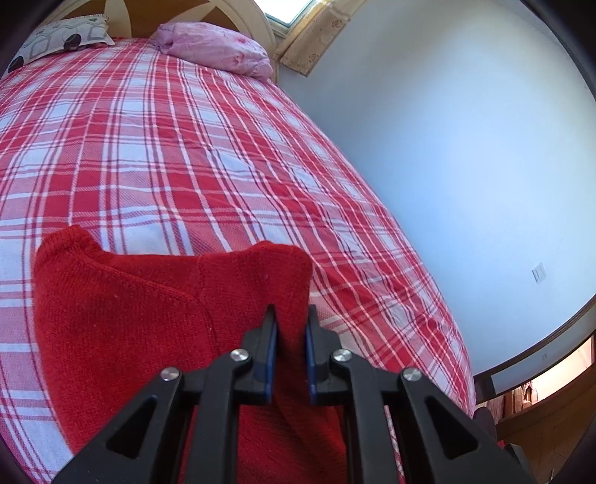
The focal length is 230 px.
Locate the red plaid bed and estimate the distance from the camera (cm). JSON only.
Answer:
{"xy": [167, 148], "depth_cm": 27.8}

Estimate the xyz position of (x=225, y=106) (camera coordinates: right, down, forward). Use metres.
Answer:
(-0.162, -0.366, 0.463)

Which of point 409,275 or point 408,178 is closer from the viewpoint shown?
point 409,275

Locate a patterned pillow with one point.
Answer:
(60, 37)

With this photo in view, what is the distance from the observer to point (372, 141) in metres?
1.40

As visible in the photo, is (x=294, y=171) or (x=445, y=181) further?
(x=445, y=181)

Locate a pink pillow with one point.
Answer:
[216, 48]

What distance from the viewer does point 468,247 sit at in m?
1.02

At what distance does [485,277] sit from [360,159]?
1.16 m

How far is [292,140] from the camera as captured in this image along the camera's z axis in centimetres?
55.1

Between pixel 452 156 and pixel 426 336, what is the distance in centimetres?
121.5

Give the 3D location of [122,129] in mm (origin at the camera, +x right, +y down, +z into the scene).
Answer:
(-265, -195, 243)

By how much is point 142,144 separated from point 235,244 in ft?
0.71

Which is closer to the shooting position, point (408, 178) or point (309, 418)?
point (309, 418)

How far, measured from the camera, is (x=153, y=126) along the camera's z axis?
0.29 metres

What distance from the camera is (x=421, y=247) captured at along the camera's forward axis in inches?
49.31

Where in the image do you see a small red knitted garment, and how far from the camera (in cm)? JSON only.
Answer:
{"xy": [130, 309], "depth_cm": 12.3}

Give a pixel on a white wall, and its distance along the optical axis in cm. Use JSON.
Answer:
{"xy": [465, 148], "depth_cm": 95.5}

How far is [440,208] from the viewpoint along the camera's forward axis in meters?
1.14

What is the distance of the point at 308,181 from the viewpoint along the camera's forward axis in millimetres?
453

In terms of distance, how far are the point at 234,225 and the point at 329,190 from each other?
0.928 ft

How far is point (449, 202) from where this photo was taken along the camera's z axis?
3.569ft
